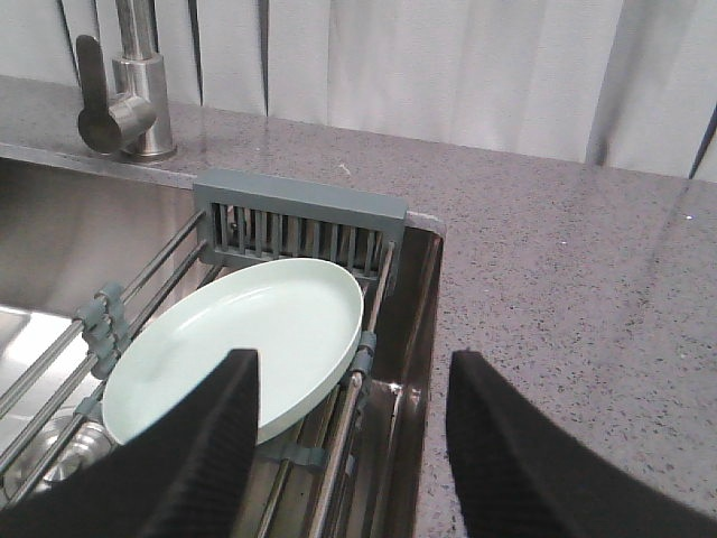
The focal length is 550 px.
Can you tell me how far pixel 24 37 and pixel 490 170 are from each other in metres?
0.574

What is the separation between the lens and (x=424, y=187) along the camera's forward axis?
1.748ft

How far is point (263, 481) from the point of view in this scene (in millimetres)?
350

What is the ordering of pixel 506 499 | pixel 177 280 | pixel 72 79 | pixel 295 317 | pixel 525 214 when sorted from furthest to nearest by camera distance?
pixel 72 79
pixel 525 214
pixel 177 280
pixel 295 317
pixel 506 499

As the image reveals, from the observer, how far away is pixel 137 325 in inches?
16.27

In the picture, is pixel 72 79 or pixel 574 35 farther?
pixel 72 79

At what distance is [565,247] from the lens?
0.461 m

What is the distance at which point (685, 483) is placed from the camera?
10.97 inches

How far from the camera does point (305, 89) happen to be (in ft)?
2.066

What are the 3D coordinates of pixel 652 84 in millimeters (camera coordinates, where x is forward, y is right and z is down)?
(560, 290, -168)

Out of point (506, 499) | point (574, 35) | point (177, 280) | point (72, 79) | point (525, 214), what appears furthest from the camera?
point (72, 79)

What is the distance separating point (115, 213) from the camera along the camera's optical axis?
1.783 ft

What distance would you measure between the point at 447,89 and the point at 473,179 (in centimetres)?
11.4

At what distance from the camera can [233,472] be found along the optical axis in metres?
0.099

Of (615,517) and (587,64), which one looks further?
(587,64)

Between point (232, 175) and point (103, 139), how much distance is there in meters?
0.109

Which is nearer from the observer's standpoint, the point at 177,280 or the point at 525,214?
the point at 177,280

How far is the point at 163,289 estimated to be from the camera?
44.7cm

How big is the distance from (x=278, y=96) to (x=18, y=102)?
29.1 cm

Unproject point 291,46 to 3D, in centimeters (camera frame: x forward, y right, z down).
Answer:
(60.3, -7.4, -22.3)

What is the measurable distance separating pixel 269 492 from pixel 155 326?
0.506 ft

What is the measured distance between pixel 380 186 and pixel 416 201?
0.041m

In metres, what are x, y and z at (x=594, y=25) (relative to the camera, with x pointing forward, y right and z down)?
(0.537, 0.223, -0.218)
